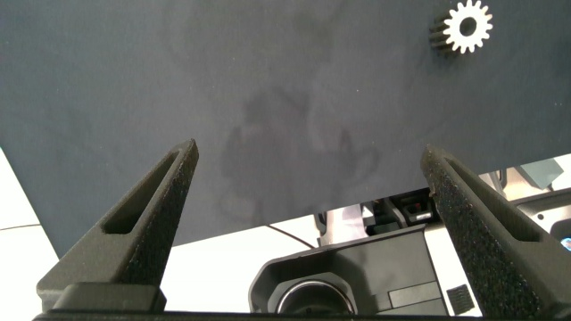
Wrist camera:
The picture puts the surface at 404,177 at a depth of 0.304 meters.
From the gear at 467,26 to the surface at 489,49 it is 0.043 meters.
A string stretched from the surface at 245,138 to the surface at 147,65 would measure 0.112 meters.
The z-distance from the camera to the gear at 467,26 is 0.251 meters.
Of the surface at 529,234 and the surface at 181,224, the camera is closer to the surface at 529,234.
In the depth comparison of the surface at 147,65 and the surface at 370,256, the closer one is the surface at 147,65.
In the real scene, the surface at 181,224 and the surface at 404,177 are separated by 0.241 meters, point to point.
